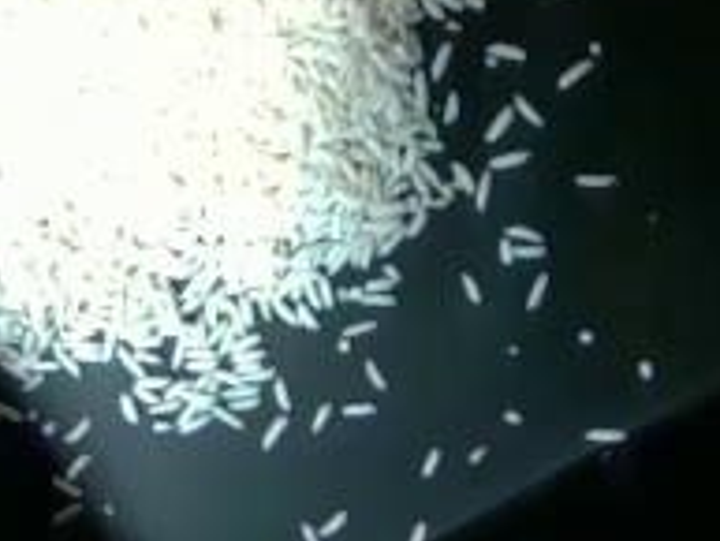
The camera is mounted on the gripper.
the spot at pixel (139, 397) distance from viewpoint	221 millimeters.
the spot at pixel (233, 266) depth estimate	215 millimeters.
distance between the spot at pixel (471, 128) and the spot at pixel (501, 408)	51 millimeters.
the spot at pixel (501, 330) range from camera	219 millimeters.
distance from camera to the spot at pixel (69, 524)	227 millimeters.
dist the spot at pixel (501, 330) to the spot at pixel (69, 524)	87 millimeters.
